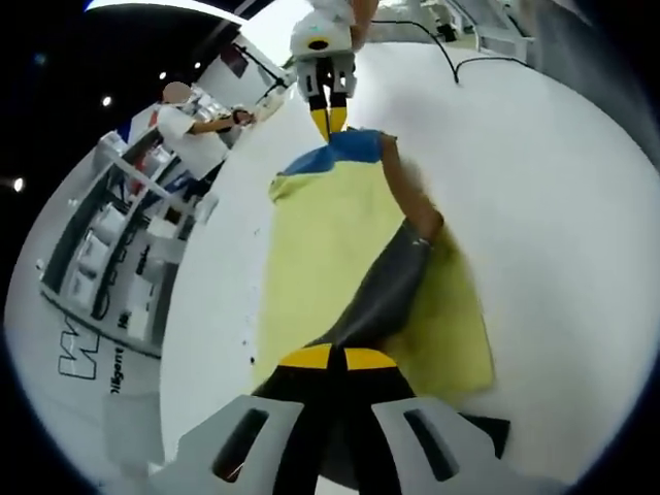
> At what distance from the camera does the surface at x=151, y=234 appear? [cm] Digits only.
159.2
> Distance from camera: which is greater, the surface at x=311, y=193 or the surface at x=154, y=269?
surface at x=154, y=269
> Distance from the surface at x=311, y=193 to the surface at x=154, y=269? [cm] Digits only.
210.1
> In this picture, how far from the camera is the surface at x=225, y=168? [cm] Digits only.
107.8
